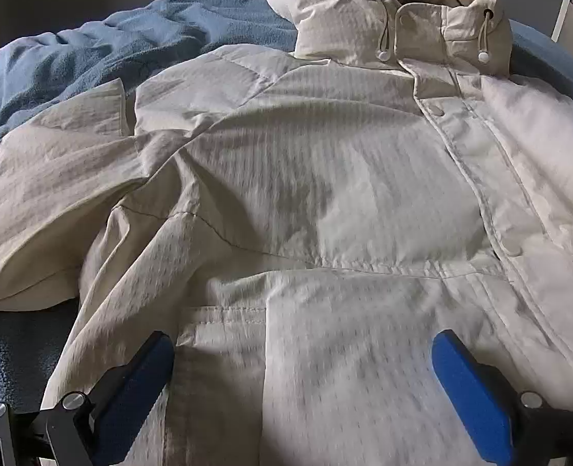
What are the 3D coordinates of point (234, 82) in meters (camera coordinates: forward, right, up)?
(0.237, -0.044, 0.124)

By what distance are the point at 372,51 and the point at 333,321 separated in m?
0.27

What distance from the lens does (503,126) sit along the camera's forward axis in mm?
232

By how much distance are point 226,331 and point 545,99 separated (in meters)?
0.35

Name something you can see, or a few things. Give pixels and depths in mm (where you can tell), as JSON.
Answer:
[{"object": "blue fleece blanket", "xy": [49, 65]}, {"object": "cream hooded jacket", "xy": [331, 178], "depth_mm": 187}]

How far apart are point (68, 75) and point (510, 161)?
51.6 centimetres

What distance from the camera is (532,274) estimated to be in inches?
5.37

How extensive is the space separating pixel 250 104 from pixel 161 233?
12.5 centimetres

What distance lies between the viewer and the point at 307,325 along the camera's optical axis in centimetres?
11.8

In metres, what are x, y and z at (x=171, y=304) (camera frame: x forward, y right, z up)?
(0.119, -0.047, -0.028)

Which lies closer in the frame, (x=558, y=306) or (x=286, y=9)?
(x=558, y=306)

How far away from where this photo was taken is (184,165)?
16.7cm

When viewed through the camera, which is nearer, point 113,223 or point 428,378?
point 428,378

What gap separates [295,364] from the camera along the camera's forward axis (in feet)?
0.35

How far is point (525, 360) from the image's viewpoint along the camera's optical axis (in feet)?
0.32

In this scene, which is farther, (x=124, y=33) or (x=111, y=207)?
(x=124, y=33)

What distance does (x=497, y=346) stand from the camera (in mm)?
105

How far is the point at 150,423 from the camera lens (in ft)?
0.28
